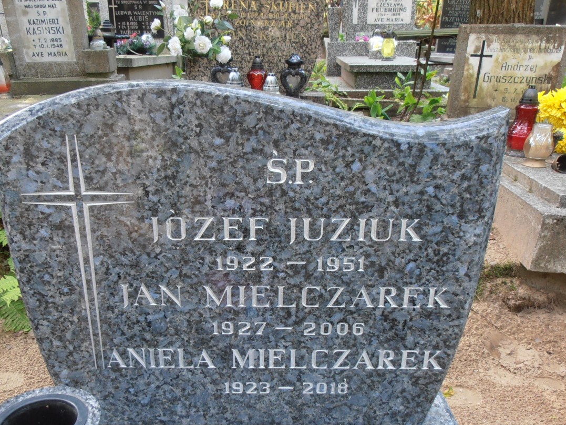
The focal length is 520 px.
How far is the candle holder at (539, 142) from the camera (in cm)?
207.0
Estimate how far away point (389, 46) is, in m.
4.74
